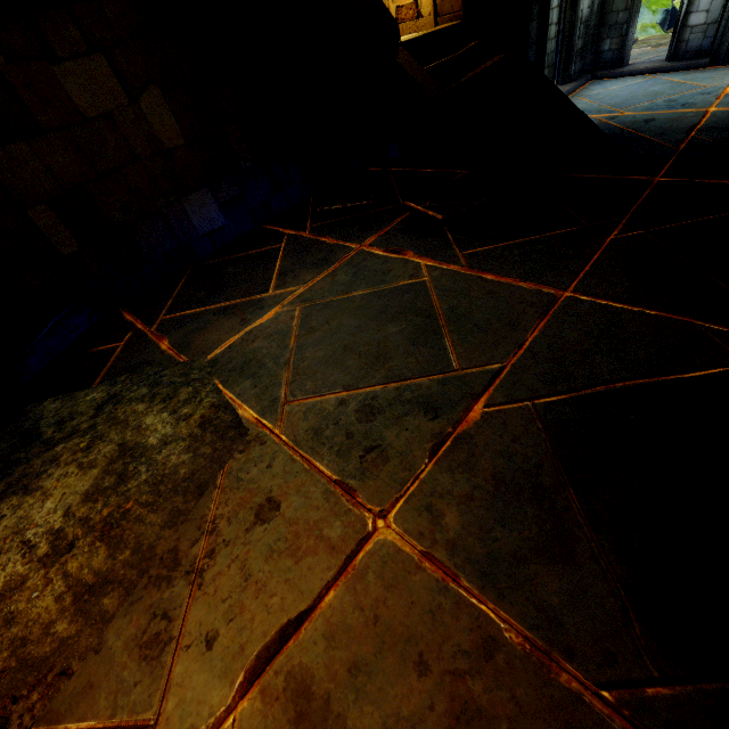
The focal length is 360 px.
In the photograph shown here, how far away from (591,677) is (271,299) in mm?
4355

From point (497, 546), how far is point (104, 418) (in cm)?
353

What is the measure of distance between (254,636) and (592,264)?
4199 millimetres

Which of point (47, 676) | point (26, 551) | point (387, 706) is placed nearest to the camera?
point (387, 706)

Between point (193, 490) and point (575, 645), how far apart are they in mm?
2563

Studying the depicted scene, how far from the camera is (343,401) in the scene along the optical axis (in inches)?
123

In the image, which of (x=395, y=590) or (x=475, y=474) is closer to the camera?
(x=395, y=590)

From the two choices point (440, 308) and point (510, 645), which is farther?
point (440, 308)

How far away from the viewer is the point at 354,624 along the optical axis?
1.96 meters

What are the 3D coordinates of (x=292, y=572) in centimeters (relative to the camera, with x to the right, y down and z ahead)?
(-44, 127, 223)

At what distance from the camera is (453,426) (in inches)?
106

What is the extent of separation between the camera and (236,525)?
8.29 feet

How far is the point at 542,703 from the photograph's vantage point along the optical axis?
1598mm

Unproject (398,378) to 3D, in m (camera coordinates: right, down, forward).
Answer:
(0.29, 0.12, 3.17)

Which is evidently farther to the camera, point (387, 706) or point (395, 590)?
point (395, 590)

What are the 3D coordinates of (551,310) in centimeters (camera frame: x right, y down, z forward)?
(172, -50, 335)

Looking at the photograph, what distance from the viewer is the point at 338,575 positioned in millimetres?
2152

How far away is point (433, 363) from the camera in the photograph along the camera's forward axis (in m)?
3.20

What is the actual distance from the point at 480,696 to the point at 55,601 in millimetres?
2577

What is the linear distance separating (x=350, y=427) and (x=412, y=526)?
922 mm

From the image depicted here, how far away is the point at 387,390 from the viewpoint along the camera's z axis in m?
3.11

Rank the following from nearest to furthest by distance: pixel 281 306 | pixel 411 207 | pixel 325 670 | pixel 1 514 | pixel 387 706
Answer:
pixel 387 706 → pixel 325 670 → pixel 1 514 → pixel 281 306 → pixel 411 207

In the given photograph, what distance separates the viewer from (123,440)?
125 inches
